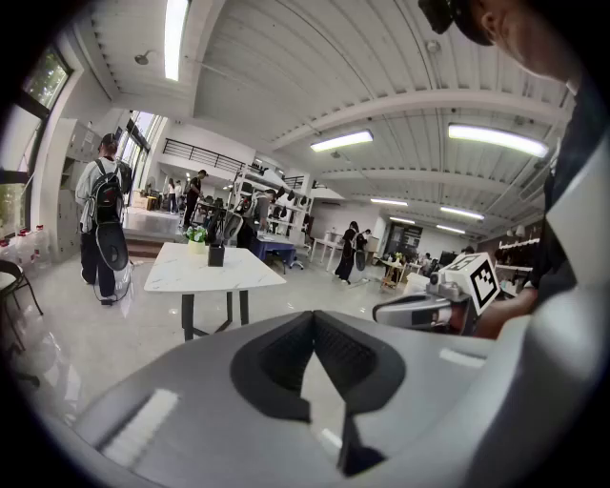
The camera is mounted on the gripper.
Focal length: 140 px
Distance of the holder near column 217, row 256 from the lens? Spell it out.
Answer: seventy-five centimetres
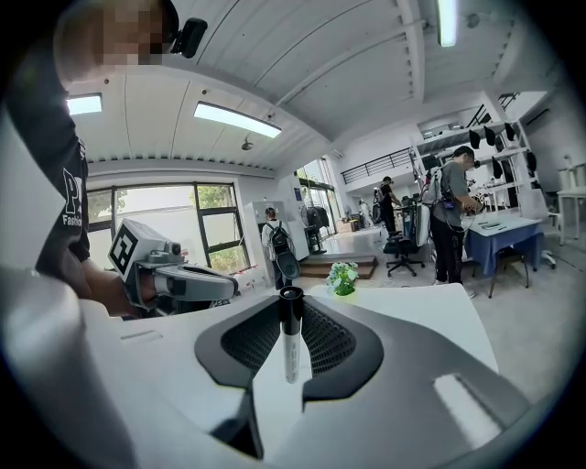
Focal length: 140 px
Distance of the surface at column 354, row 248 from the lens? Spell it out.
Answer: three hundred thirty-three centimetres
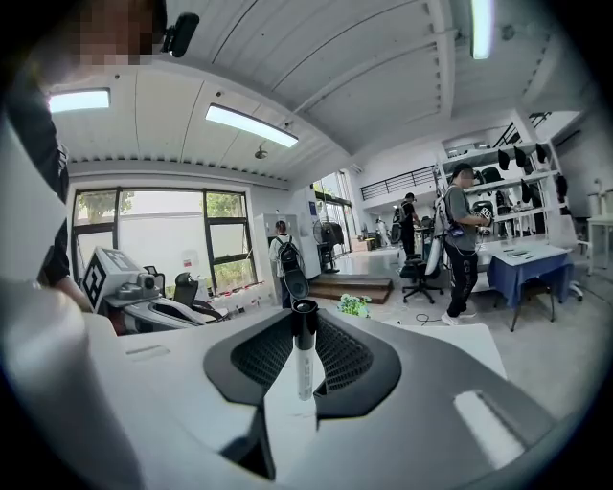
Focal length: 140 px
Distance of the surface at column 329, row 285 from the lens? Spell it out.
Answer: two hundred ninety centimetres
